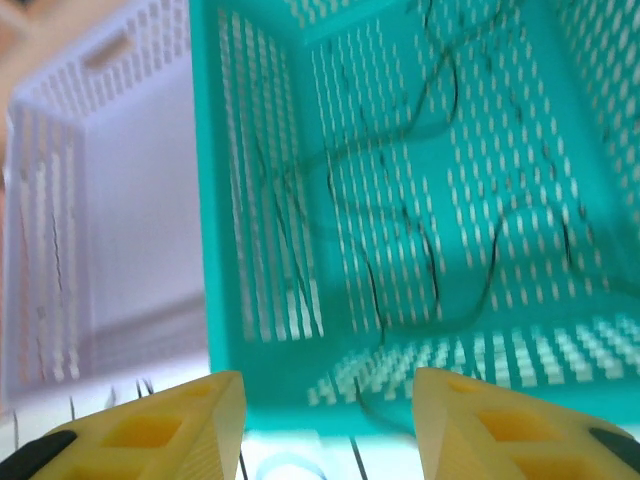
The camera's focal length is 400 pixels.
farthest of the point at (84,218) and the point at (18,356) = point at (84,218)
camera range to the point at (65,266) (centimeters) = 42
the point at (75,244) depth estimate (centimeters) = 43
